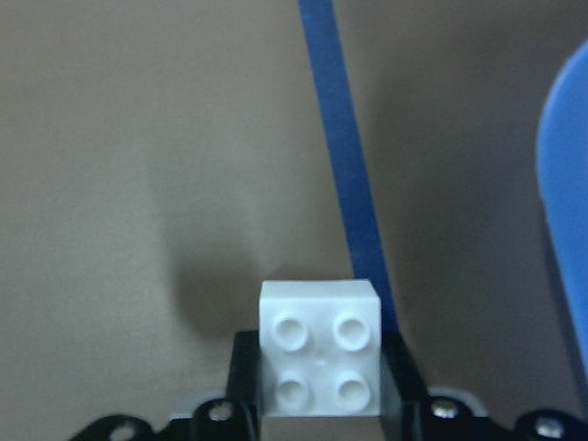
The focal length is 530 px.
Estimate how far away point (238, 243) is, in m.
0.174
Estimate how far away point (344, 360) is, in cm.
14.2
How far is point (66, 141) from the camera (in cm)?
17.6
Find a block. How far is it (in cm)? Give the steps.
Location: (321, 326)
Edge pixels: (319, 281), (319, 415)
Size in pixels = 415 − 281 = 134 px
Real size ≈ 3.5 cm
Depth = focal length × real size / size in pixels = 530 × 3.5 / 134 = 13.8 cm
